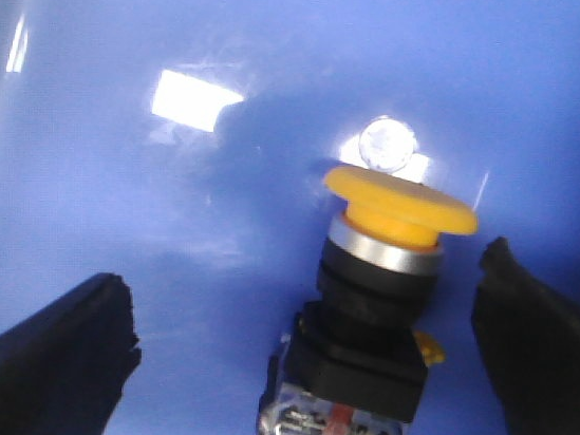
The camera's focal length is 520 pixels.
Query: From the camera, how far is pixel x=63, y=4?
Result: 5.7 in
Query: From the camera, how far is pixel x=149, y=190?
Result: 6.0 in
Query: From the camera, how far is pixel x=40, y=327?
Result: 3.2 in
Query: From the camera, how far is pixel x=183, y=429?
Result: 6.3 in
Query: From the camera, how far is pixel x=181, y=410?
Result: 6.3 in
